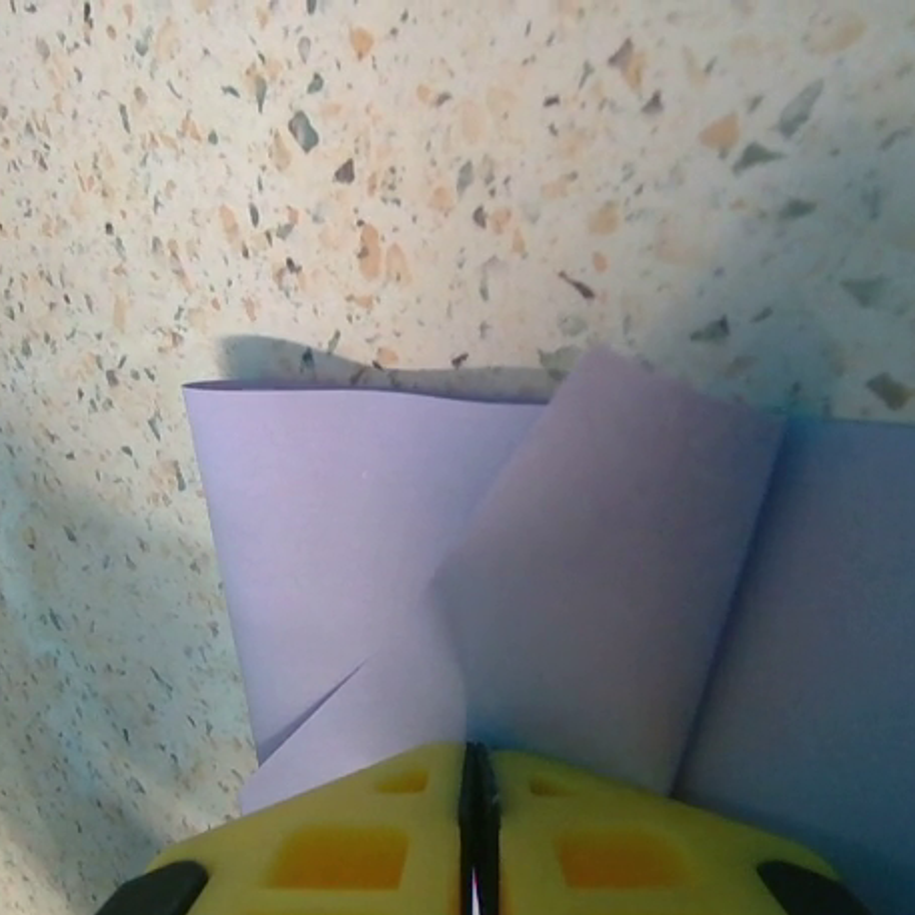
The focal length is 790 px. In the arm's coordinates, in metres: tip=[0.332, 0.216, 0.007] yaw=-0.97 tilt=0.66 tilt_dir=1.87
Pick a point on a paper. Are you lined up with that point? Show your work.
Paper: pixel (903, 629)
Going straight down, the gripper lands at: (486, 775)
Error right in the image ≈ 0.041 m
Error up in the image ≈ 0.032 m
Image right, in the arm's axes = (cos(yaw), sin(yaw)) = (cos(-0.97), sin(-0.97)) = (0.565, -0.825)
Image up, in the arm's axes = (-sin(yaw), cos(yaw)) = (0.825, 0.565)
Move = error right × image right + error up × image up = 0.041 × (0.565, -0.825) + 0.032 × (0.825, 0.565) = (0.050, -0.016) m
Goal = tip + move = (0.332, 0.216) + (0.050, -0.016) = (0.382, 0.200) m
Distance to move = √(0.050² + (-0.016)²) = 0.052 m
Lined up (within 0.02 m)? 0.052 ≥ 0.02, so no
